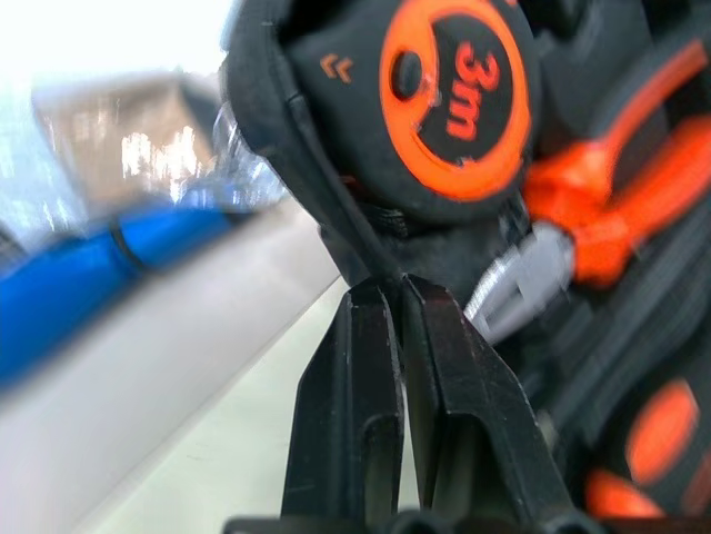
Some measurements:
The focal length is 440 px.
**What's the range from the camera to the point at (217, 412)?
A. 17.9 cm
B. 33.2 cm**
A

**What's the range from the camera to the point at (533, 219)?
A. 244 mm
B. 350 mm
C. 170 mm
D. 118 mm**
D

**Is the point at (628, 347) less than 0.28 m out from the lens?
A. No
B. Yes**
B

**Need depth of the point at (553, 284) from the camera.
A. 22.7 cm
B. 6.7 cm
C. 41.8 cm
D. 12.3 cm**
D

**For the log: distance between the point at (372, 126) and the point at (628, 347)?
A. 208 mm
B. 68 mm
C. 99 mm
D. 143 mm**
C

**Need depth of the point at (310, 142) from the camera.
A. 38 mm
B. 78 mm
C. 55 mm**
B

